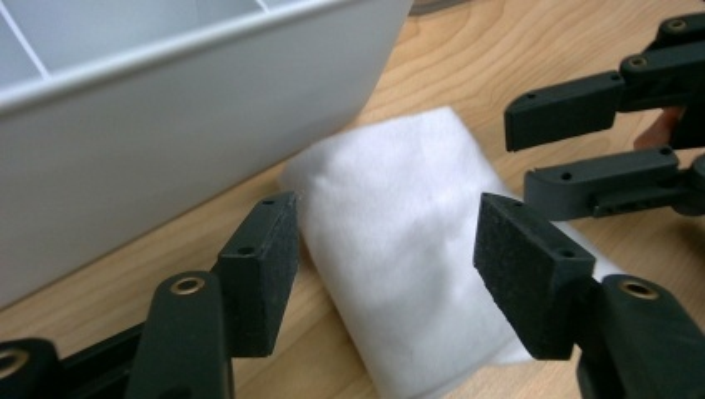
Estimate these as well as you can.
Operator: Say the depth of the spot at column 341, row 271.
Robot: From where the picture was taken, the spot at column 341, row 271 is about 19.6 cm away.
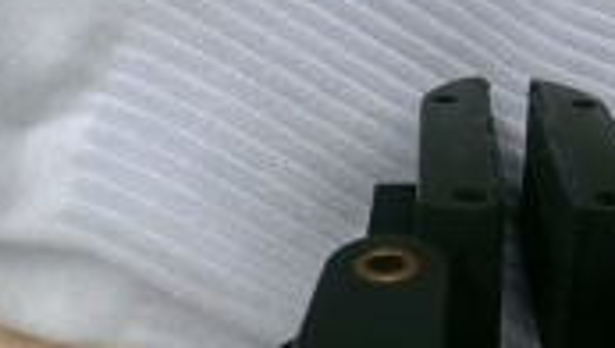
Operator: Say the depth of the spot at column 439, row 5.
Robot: From where the picture was taken, the spot at column 439, row 5 is about 11.1 cm away.
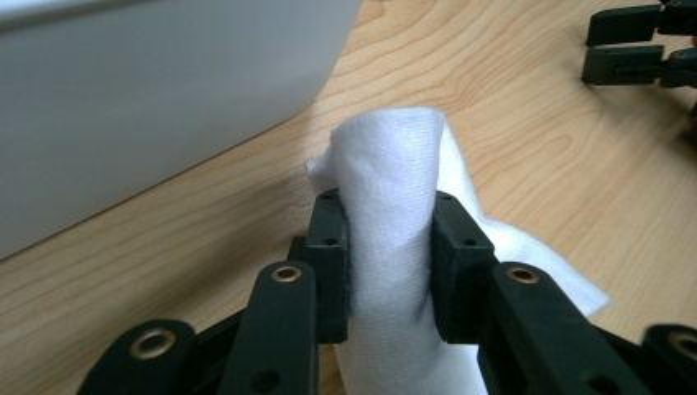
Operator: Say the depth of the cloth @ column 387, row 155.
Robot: From where the picture was taken, the cloth @ column 387, row 155 is about 8.8 cm away.
